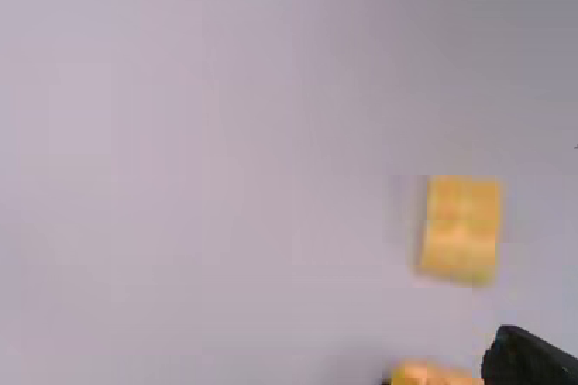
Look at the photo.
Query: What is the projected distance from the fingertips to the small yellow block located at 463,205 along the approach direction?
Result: about 15.4 cm
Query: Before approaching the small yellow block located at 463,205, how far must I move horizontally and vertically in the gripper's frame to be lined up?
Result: right: 11.8 cm; down: 6.2 cm
